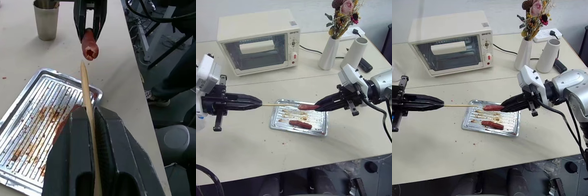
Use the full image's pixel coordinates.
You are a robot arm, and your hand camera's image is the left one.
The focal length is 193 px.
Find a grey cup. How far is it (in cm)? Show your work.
Pixel: (46, 19)
Opposite edges: (35, 19), (57, 19)
Apparent size = 57 - 35 = 22 px
Real size ~ 5.0 cm
Depth = focal length * real size / apparent size = 193 * 5.0 / 22 = 43.9 cm
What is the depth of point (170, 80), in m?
1.10
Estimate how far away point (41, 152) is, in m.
0.28
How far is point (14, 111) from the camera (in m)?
0.33
